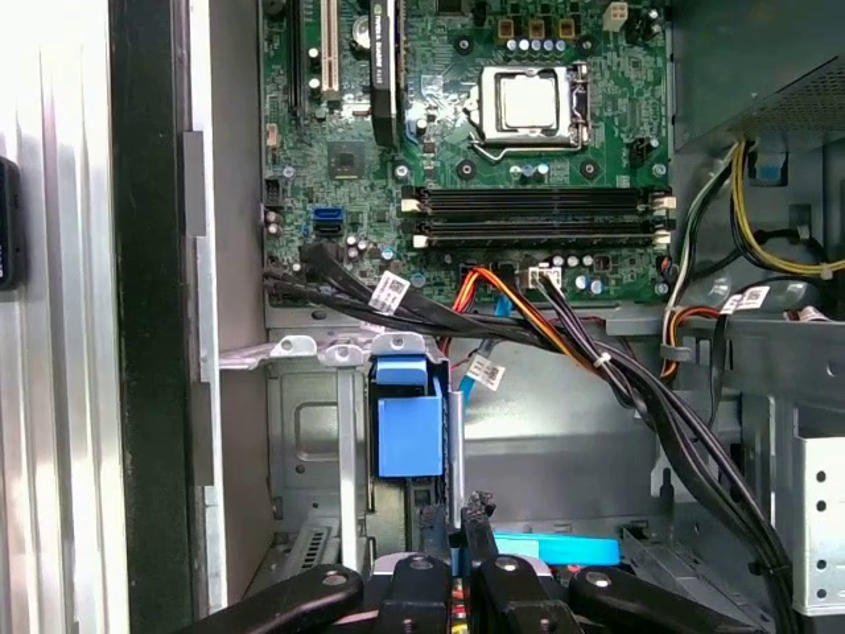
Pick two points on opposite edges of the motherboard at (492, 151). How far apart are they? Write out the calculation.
Physical size ≈ 24.2 cm
Opposite edges: (266, 151), (667, 151)
Apparent size = 667 − 266 = 401 px
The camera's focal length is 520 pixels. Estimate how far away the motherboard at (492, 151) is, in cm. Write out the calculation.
Depth = focal length × physical size / apparent size = 520 × 24.2 / 401 = 31.4 cm
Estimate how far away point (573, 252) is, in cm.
31.2
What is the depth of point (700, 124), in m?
0.300
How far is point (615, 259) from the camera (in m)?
0.316
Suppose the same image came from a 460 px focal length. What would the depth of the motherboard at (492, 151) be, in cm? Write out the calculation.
Depth = focal length × physical size / apparent size = 460 × 24.2 / 401 = 27.8 cm
